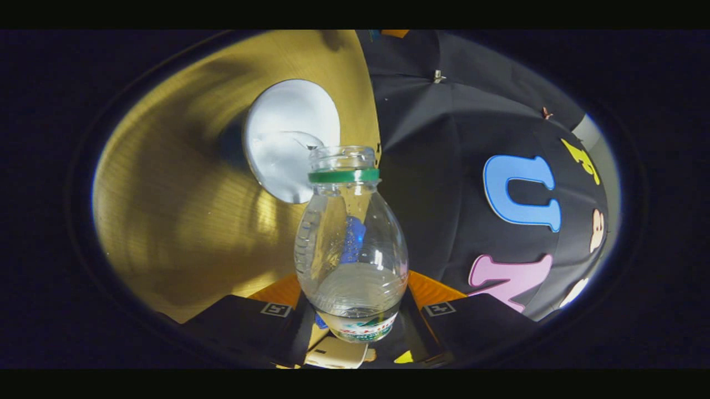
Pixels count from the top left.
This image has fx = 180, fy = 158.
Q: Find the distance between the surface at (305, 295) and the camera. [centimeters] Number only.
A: 9.9
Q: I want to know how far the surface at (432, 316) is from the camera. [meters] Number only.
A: 0.069
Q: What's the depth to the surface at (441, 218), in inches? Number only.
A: 18.6
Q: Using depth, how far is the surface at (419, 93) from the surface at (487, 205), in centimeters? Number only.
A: 43.9
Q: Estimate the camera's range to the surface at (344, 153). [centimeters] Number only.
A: 8.0
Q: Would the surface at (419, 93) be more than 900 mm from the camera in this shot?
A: nope
